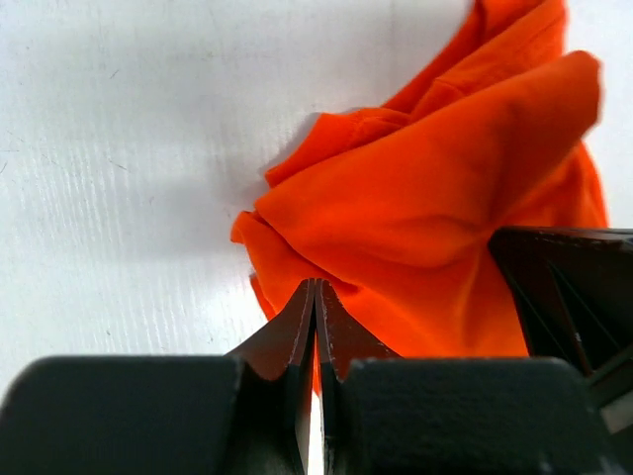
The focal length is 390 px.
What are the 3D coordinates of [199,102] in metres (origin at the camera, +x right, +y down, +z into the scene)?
(-0.054, -0.067, 0.188)

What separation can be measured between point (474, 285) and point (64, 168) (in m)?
0.204

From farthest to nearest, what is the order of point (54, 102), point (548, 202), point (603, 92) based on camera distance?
1. point (603, 92)
2. point (548, 202)
3. point (54, 102)

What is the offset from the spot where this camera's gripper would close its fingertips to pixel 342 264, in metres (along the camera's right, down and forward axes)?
(0.016, -0.007, 0.029)

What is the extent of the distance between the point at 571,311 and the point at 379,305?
77 millimetres

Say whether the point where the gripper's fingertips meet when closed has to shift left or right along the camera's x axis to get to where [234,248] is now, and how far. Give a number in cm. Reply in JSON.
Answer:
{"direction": "left", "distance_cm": 4.0}

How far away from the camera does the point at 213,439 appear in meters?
0.030

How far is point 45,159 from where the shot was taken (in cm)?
18.2

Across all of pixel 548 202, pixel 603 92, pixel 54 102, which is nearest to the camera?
pixel 54 102

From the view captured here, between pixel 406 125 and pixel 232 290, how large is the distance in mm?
127

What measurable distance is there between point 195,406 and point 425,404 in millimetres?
18

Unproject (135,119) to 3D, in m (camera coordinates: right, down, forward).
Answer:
(-0.083, -0.058, 0.184)

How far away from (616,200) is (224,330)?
0.260 metres

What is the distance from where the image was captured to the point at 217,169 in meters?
0.198

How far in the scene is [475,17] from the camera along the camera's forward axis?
7.98 inches

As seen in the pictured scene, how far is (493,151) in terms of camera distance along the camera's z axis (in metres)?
0.164

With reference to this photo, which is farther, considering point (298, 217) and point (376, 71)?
point (376, 71)

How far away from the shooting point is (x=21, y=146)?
179 mm

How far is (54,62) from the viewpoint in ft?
0.567

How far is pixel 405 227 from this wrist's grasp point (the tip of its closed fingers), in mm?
53

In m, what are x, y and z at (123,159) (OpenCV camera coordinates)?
(-0.091, -0.040, 0.188)

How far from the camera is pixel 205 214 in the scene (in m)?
0.202

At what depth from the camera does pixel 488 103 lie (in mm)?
161

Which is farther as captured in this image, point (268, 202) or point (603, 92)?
point (603, 92)

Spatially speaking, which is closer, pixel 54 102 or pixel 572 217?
pixel 54 102

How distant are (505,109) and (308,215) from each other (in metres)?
0.094

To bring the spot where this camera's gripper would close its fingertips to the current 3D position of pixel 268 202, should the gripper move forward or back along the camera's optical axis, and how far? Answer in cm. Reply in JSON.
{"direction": "forward", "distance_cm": 3.3}
